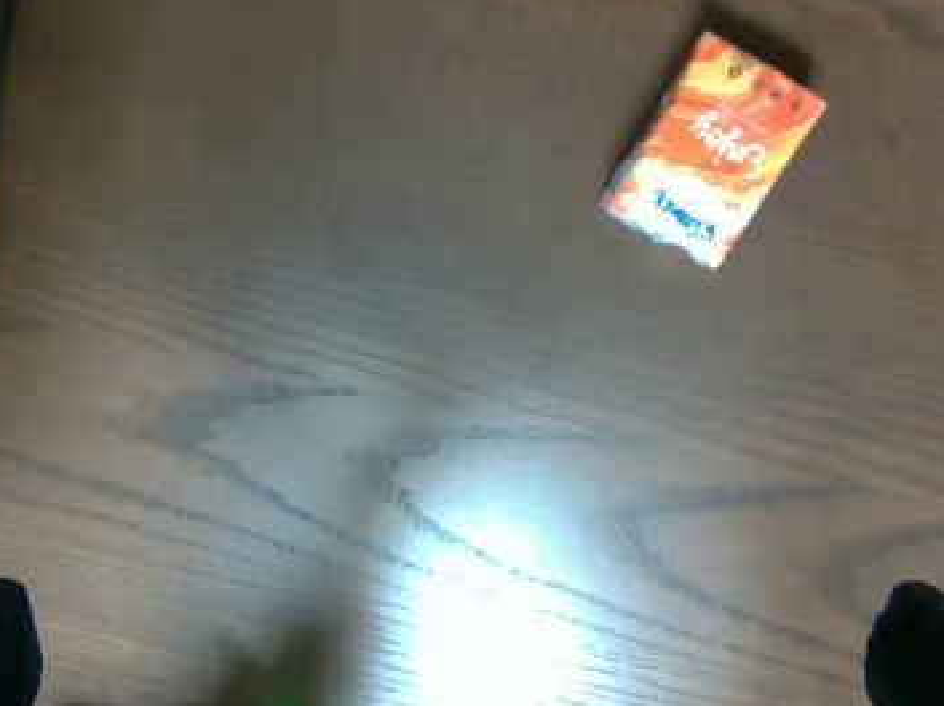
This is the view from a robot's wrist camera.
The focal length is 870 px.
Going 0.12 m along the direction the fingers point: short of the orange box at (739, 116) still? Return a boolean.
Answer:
True
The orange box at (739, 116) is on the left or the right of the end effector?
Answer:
right
